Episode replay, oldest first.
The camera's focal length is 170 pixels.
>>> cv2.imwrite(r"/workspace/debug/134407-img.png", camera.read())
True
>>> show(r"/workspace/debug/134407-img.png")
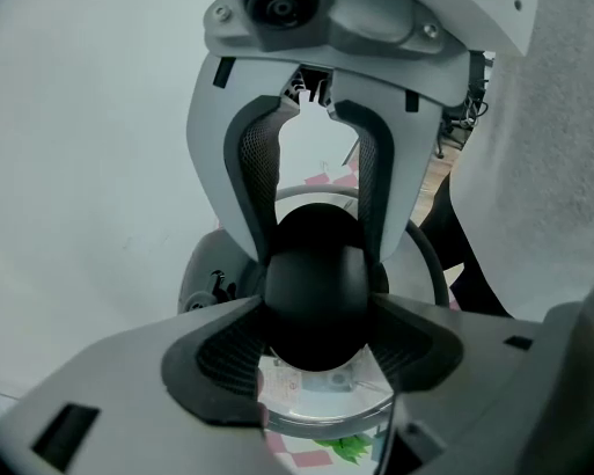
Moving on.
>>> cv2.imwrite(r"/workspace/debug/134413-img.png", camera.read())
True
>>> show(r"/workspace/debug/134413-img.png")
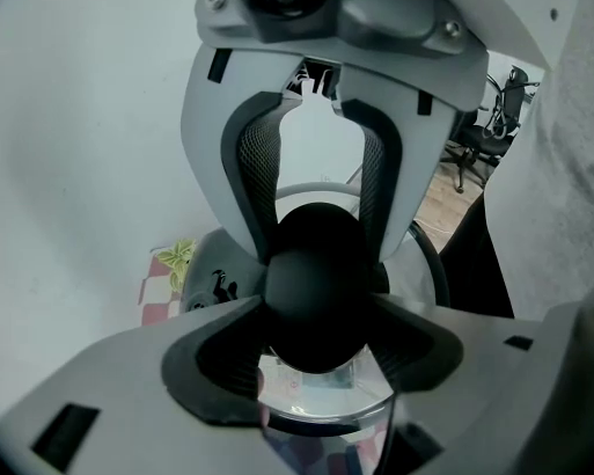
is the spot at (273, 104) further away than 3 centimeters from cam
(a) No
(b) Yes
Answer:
b
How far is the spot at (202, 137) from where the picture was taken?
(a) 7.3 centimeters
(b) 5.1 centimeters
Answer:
a
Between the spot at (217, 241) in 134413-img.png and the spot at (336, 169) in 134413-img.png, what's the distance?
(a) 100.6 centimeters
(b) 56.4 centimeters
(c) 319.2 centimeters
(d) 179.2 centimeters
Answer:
a
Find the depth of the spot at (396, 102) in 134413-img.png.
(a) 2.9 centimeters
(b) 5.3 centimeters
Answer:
b
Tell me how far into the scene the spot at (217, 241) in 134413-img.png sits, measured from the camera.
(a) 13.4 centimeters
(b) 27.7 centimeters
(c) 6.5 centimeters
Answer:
a
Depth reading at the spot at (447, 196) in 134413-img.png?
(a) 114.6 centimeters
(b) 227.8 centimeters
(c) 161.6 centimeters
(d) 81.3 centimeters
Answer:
a
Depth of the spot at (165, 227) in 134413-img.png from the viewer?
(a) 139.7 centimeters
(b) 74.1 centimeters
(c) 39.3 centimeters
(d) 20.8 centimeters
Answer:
c
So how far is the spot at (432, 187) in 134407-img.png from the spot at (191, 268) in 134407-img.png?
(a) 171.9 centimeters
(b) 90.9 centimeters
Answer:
a
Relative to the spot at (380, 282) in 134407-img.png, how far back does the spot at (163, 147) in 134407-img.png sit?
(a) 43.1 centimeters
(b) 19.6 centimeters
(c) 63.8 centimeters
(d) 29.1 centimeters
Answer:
d
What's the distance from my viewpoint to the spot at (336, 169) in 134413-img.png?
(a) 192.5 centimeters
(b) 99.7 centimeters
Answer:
b
